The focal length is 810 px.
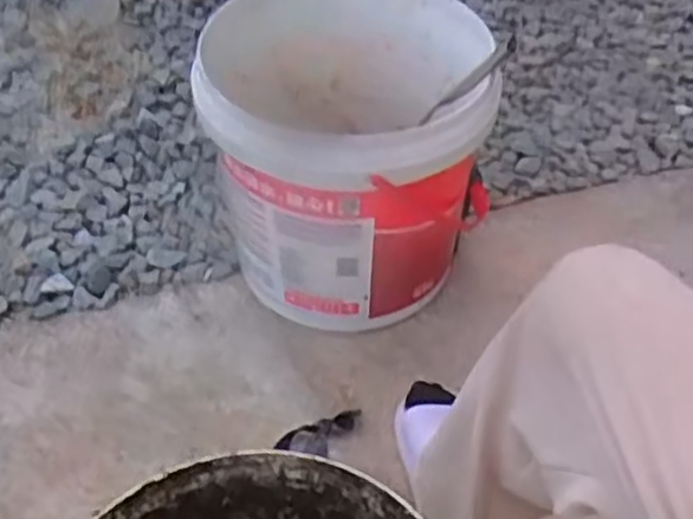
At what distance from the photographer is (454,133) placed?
30.41 inches

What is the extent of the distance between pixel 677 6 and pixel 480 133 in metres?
0.973

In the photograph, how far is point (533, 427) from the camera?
50.2 centimetres

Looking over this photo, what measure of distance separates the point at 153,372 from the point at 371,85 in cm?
46.3

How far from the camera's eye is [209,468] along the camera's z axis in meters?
0.558

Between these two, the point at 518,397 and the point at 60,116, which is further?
the point at 60,116

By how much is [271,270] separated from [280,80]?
0.267 metres

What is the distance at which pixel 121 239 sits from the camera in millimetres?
1069

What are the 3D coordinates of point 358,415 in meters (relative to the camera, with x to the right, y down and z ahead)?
(0.014, 0.172, 0.894)

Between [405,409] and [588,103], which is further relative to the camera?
[588,103]

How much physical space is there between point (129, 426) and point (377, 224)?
13.66 inches

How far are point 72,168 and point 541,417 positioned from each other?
0.857 metres

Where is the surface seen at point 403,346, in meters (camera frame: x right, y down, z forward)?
(0.069, 0.104, 0.964)

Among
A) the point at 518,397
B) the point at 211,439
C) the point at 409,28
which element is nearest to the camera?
the point at 518,397

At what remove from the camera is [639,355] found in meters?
0.407

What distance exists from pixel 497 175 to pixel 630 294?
0.788m

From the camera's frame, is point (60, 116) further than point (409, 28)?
Yes

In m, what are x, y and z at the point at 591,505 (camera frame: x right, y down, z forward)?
(0.138, 0.138, 0.453)

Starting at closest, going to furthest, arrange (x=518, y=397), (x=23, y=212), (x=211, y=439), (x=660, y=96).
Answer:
1. (x=518, y=397)
2. (x=211, y=439)
3. (x=23, y=212)
4. (x=660, y=96)

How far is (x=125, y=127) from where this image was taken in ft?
3.966

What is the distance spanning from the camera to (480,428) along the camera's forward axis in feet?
1.959

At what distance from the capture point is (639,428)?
402mm

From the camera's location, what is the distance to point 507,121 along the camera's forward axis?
1.282 metres
